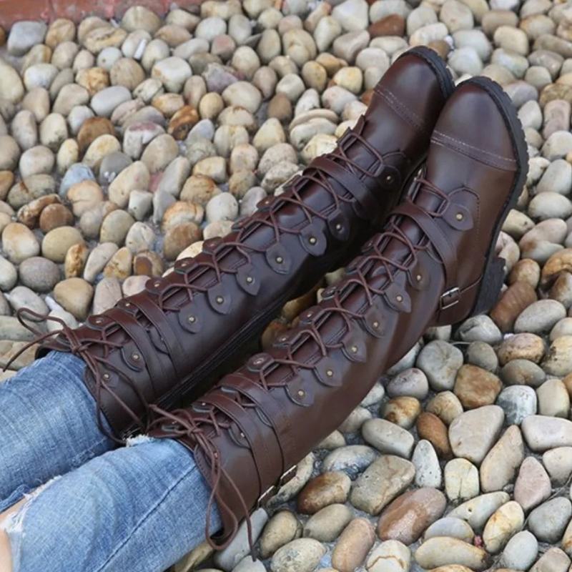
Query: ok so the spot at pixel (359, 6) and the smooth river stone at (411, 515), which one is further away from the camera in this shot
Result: spot at pixel (359, 6)
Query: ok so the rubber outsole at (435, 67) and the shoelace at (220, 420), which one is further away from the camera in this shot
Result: rubber outsole
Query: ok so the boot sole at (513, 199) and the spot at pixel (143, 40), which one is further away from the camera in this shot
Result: spot at pixel (143, 40)
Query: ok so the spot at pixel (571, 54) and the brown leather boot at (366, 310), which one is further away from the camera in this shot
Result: spot at pixel (571, 54)
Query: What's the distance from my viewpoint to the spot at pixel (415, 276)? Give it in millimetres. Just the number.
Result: 1428
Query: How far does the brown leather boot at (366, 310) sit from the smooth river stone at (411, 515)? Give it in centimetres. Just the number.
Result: 18.8
